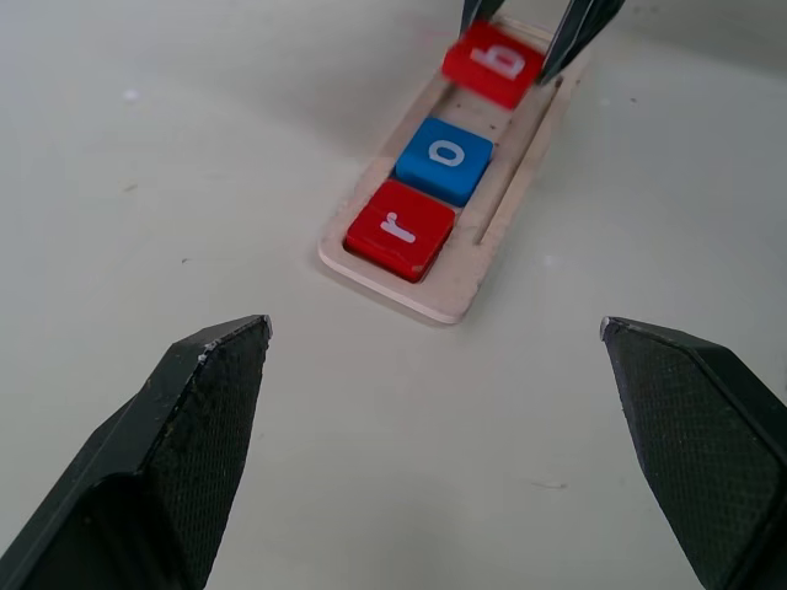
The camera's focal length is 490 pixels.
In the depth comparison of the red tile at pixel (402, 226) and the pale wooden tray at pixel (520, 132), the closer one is the red tile.
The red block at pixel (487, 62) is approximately 3 centimeters in width.
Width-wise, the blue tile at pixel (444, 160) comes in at 3 centimeters.
